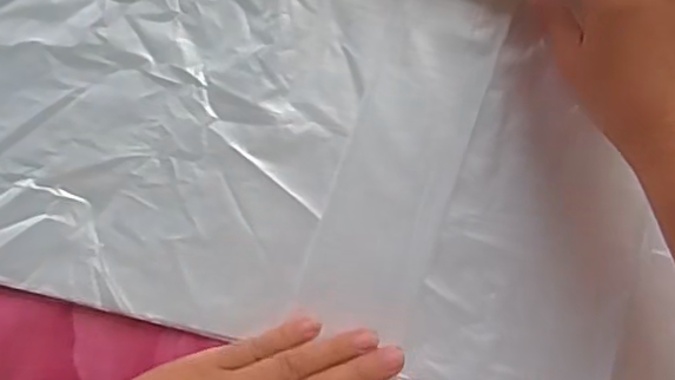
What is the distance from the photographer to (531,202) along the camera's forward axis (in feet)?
1.179

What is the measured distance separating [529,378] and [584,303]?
0.160 feet

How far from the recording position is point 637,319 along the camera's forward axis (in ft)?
1.179

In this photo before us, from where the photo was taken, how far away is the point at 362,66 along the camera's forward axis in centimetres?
35.4

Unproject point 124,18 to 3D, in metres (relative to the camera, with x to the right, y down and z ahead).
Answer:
(-0.111, -0.091, 0.350)

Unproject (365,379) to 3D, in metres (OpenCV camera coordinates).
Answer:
(0.015, 0.086, 0.325)

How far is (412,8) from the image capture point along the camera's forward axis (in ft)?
1.162

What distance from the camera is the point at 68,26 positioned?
34.9cm

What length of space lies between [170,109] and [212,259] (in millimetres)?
80

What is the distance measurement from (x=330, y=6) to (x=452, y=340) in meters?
0.189

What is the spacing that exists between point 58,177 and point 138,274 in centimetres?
6.4

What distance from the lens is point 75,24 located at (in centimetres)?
34.9

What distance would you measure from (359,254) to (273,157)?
0.068 metres

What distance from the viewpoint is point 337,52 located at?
35.5 centimetres

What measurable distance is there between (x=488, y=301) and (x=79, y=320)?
0.209 meters

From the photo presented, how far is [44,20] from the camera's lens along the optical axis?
0.350 meters

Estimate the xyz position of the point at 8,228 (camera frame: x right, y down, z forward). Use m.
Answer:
(-0.160, 0.017, 0.346)

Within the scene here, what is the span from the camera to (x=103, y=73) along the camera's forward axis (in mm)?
350
